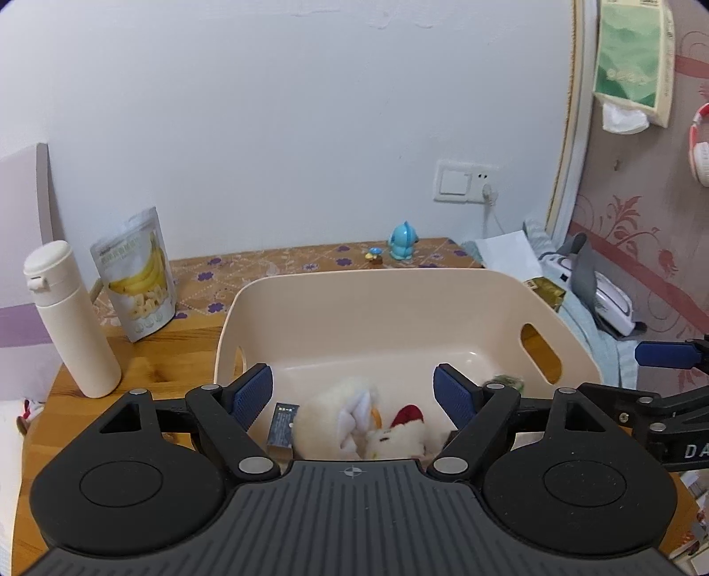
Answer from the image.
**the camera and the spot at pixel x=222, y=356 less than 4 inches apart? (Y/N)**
N.

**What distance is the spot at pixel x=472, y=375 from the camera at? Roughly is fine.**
About 14 inches.

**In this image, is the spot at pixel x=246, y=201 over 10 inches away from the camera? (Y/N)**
Y.

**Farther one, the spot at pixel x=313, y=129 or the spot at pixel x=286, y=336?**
The spot at pixel x=313, y=129.

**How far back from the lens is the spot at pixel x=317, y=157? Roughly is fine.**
About 22 inches.

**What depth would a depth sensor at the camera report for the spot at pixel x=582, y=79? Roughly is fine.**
About 22 inches.

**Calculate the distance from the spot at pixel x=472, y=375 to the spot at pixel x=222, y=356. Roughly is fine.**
About 11 inches.

